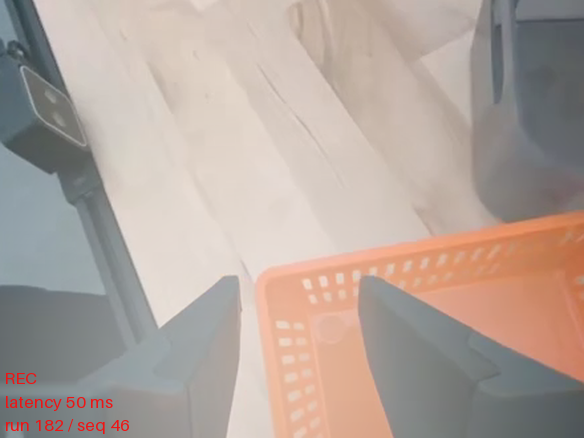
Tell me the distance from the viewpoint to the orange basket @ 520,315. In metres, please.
0.21 m
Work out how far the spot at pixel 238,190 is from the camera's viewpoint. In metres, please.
0.25 m
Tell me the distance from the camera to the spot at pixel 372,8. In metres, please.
0.27 m
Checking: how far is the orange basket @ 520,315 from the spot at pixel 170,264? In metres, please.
0.18 m
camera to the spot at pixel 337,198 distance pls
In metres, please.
0.24 m
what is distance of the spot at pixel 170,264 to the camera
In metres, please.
0.24 m
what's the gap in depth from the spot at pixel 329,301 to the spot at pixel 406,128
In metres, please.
0.04 m
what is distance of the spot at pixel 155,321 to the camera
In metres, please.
0.23 m
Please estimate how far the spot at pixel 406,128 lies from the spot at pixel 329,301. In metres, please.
0.11 m
